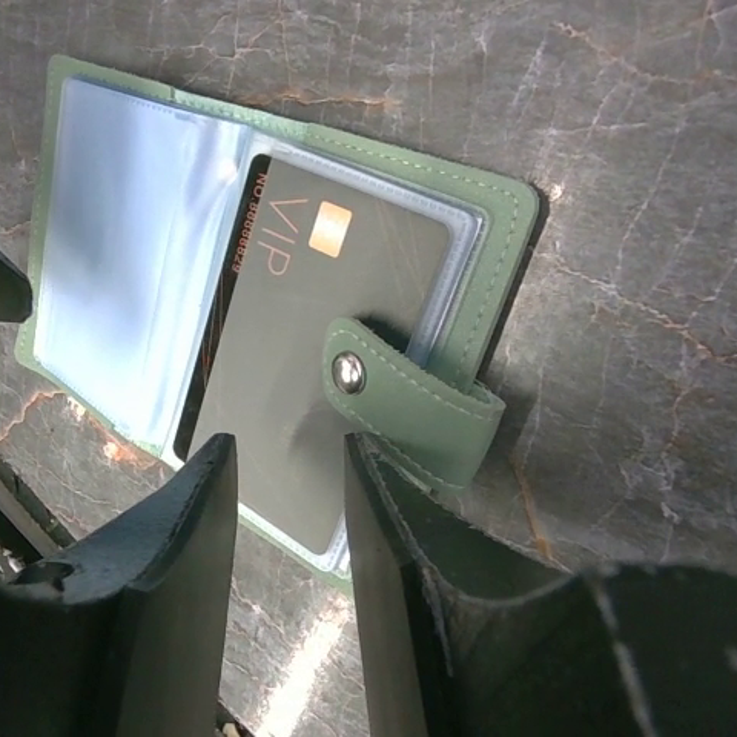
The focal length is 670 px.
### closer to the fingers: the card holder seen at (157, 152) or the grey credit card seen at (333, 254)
The grey credit card

